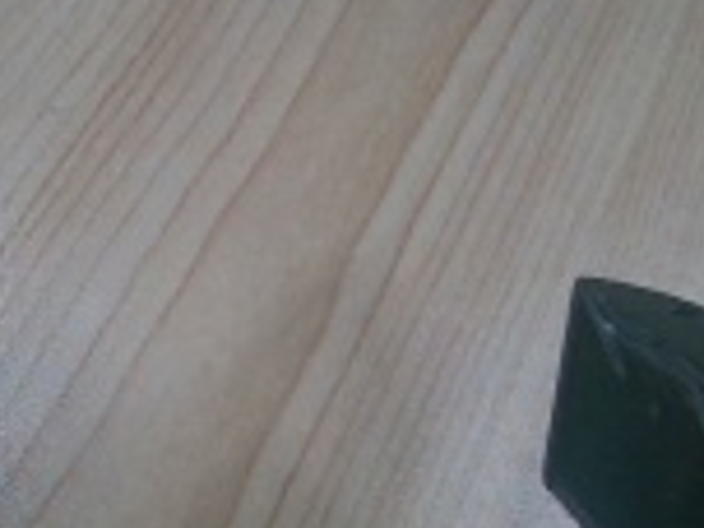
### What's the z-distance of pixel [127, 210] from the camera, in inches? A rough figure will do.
5

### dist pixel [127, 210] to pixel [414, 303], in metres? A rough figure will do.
0.04

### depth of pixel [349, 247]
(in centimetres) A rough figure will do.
14

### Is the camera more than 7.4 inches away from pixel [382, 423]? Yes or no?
No.

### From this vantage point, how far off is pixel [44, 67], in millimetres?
137

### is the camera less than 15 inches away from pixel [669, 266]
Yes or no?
Yes.

